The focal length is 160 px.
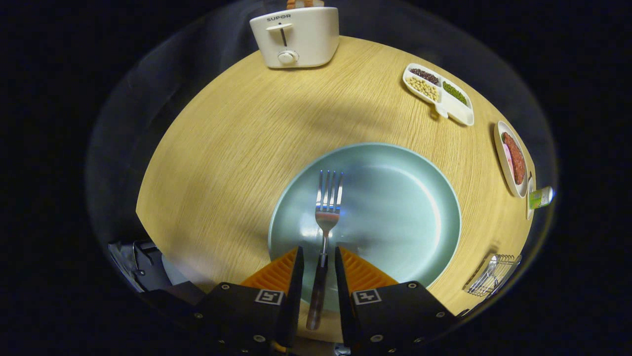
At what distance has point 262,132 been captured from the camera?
211 mm

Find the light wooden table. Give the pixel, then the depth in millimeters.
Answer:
(237, 148), 207 millimeters

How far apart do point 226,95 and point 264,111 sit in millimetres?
121

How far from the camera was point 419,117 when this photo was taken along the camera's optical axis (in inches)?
7.90

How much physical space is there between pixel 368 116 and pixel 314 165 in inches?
5.13

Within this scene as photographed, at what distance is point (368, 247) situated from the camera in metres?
0.163

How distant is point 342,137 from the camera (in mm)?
202

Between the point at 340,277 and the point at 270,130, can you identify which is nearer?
the point at 340,277

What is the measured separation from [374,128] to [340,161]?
8.9 centimetres

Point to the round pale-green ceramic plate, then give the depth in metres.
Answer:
[409, 207], 0.166 metres

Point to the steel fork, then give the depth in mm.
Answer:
[325,217], 163 mm

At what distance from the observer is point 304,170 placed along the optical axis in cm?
15.2

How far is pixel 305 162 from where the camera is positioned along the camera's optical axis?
0.640 feet

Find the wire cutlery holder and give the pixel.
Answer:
(493, 275)

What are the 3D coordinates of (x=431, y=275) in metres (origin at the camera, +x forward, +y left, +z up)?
(0.127, -0.135, -0.126)

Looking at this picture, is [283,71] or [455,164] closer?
[455,164]

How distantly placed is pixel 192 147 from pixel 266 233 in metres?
0.217

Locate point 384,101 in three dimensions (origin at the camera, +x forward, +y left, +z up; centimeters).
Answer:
(21.2, -10.5, 15.2)

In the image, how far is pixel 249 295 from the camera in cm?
6.1

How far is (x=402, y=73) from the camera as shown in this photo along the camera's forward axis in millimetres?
221

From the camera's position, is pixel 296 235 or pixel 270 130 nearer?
pixel 296 235
